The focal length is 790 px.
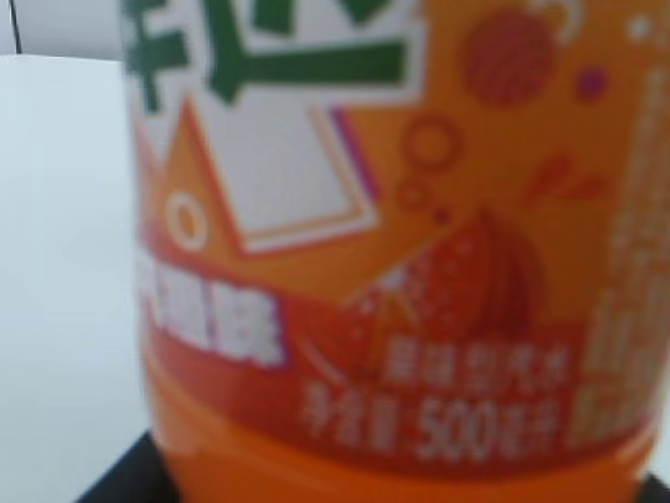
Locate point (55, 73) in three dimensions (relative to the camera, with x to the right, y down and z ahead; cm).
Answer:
(-18.3, -11.7, 53.3)

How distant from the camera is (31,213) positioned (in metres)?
0.345

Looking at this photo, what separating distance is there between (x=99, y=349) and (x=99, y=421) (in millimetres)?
36

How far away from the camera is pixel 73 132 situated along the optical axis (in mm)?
438

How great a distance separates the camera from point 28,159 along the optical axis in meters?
0.397

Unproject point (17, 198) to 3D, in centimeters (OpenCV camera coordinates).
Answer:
(-14.0, -2.3, 35.7)

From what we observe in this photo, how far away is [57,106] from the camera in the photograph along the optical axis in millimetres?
475

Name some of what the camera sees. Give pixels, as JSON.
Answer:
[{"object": "orange label", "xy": [451, 156]}]

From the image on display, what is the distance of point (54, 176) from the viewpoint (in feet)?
1.252

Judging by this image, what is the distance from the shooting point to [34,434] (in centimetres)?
22.1

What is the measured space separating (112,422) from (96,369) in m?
0.028

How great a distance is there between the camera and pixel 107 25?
616mm

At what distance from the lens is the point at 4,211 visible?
34.4 centimetres
